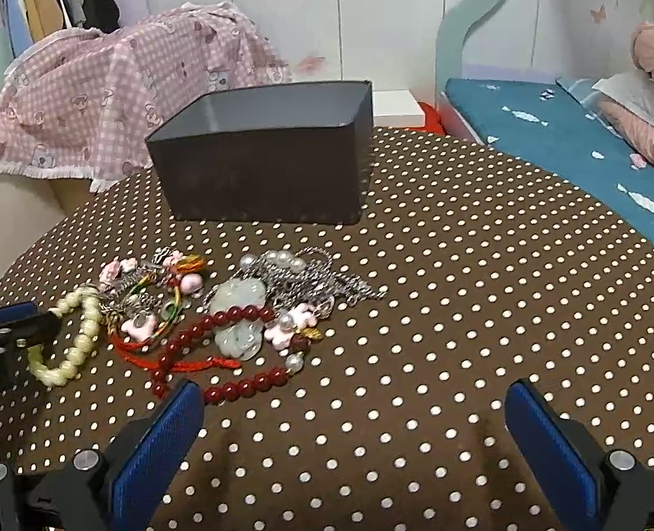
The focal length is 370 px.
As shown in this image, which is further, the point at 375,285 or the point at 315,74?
the point at 315,74

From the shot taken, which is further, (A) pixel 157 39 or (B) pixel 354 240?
(A) pixel 157 39

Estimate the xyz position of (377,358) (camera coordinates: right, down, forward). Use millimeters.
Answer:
(22, 42, 163)

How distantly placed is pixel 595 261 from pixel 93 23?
150.6 cm

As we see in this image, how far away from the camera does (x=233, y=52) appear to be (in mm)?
967

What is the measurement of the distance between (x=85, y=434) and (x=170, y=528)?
0.227ft

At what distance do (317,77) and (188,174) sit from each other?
1313 millimetres

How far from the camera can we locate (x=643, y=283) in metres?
0.17

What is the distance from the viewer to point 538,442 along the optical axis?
8.0 centimetres

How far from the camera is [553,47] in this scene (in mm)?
1144

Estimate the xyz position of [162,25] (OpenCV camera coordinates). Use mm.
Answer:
(-414, -588, 711)

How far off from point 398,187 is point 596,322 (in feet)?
0.54

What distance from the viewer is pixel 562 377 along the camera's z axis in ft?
0.46

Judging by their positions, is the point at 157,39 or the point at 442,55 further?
the point at 442,55

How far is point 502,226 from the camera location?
0.723ft

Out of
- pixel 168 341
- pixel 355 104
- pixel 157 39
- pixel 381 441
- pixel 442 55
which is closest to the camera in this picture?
pixel 381 441

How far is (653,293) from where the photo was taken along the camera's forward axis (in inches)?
6.34

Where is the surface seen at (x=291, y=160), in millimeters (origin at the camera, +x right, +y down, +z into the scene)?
(-21, -61, 211)

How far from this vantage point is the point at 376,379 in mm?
156

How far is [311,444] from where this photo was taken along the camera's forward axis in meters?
0.14

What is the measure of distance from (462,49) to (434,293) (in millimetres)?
1411

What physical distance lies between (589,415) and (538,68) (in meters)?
1.61

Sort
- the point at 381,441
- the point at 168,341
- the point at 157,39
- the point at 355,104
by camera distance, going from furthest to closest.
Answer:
the point at 157,39 → the point at 355,104 → the point at 168,341 → the point at 381,441
